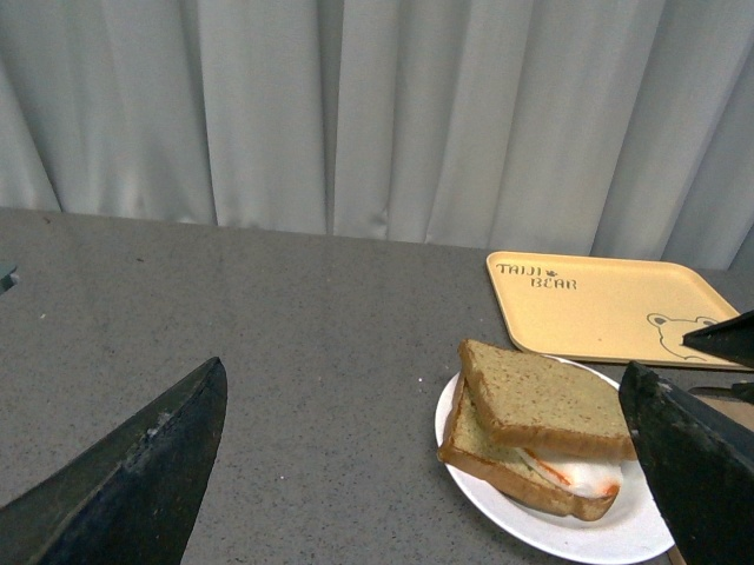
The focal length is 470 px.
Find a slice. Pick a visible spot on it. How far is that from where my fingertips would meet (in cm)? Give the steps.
Where the fingertips would meet: pixel (424, 374), depth ≈ 10.2 cm
Slice: pixel (467, 447), depth ≈ 35.5 cm
Ahead = object depth − fingertip depth = 35.5 − 10.2 = 25.3 cm
Right of the fingertips ≈ 5.8 cm
Down from the fingertips ≈ 10.2 cm
Distance = √(ahead² + right² + down²) = √(25.3² + 5.8² + 10.2²) = 27.9 cm
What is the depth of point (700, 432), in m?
0.076
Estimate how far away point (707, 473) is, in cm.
7.5
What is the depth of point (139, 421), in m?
0.076
